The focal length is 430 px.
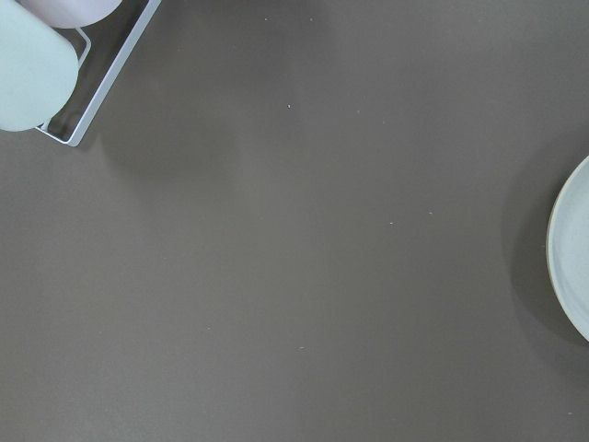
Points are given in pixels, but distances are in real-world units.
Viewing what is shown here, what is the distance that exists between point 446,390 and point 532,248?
144 mm

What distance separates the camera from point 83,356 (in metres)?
0.364

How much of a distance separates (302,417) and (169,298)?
0.153 meters

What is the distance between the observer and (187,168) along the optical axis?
1.199 feet

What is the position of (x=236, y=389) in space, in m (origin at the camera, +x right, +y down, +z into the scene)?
(-0.050, 0.142, 0.367)

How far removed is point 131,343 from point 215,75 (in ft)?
0.787

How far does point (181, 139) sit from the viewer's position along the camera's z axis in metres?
0.365

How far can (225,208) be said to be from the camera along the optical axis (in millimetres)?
366

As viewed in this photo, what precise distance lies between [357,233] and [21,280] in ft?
0.949

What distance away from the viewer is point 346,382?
0.368 meters

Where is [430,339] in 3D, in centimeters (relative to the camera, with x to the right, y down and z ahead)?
(11.7, 10.0, 36.9)

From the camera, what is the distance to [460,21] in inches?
14.53

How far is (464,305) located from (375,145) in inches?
6.19

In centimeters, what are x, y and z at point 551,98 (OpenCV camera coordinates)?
(22.3, -10.8, 37.1)

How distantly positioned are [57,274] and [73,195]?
6.9 cm

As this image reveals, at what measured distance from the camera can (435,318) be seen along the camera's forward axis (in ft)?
1.212

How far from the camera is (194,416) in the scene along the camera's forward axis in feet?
1.201

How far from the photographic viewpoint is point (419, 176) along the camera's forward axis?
1.211 feet
